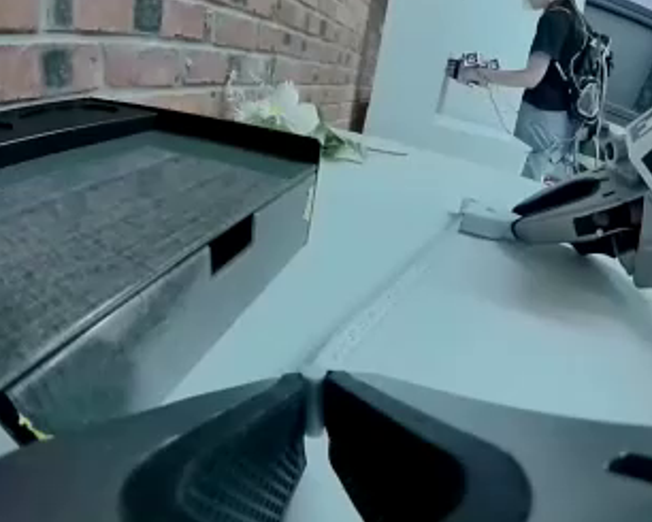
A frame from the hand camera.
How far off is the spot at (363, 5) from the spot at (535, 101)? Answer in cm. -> 99.1
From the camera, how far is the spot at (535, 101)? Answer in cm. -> 128.1
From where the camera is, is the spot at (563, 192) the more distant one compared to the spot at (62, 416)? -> Yes.
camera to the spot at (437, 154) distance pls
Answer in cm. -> 61.4
